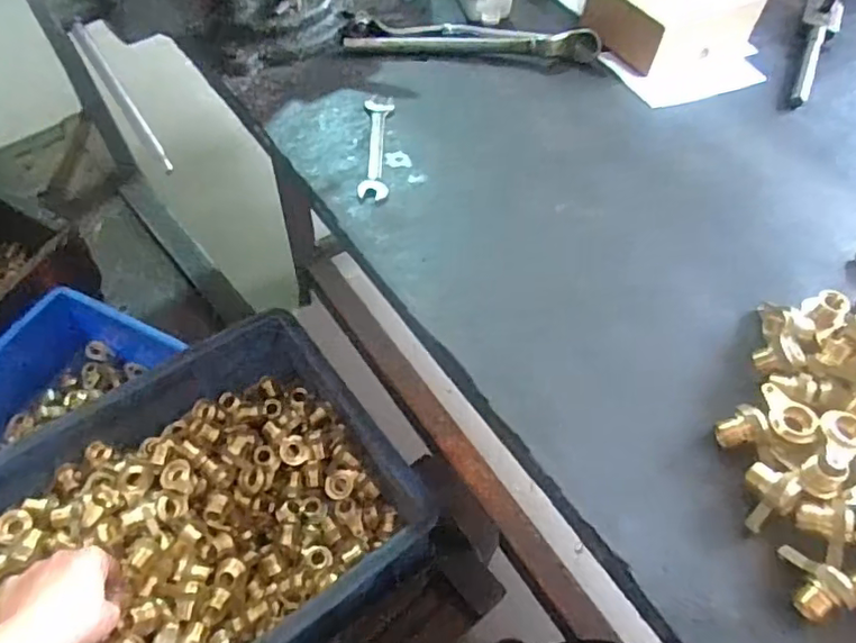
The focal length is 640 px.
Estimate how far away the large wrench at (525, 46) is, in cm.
69.8
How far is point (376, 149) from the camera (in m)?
0.613
